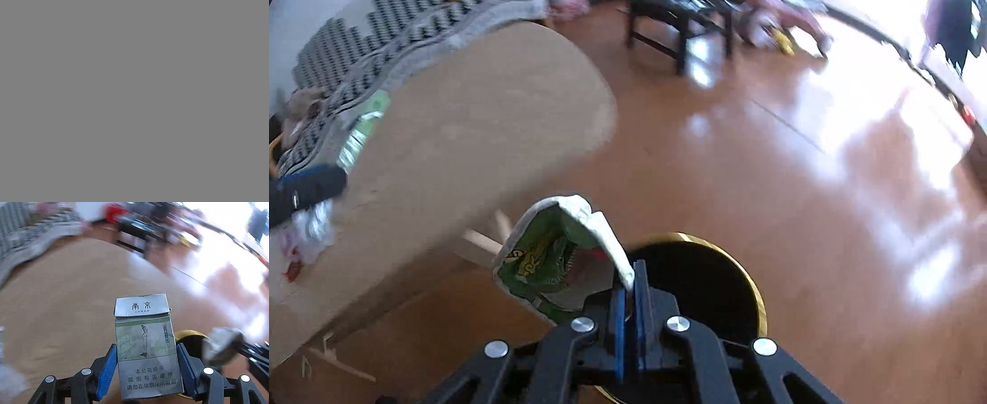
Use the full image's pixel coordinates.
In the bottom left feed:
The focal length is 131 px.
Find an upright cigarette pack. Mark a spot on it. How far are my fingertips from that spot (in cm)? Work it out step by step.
Where the fingertips would meet: at (145, 347), depth ≈ 13.1 cm
Upright cigarette pack: at (147, 346), depth ≈ 11.0 cm
Forward = object depth - fingertip depth = 11.0 - 13.1 = -2.1 cm
Right of the fingertips ≈ 0.2 cm
Down from the fingertips ≈ -0.7 cm
Total distance = √(forward² + right² + down²) = √((-2.1)² + 0.2² + (-0.7)²) = 2.2 cm
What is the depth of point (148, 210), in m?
1.742
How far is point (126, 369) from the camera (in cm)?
10.1
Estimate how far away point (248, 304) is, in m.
1.007
